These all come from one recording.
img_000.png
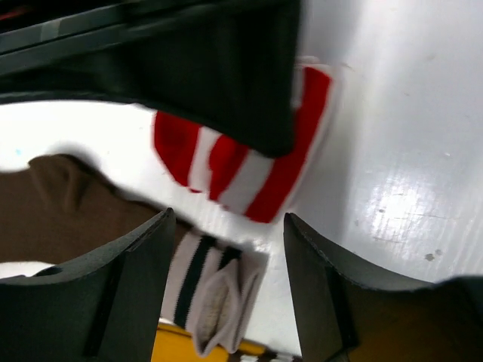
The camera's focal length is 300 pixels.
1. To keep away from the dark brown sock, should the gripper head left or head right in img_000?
right
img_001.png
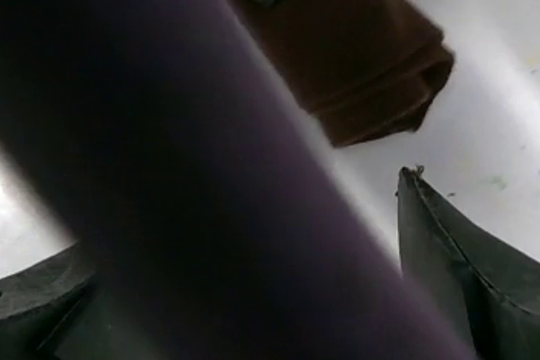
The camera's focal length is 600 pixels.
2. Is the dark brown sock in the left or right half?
right
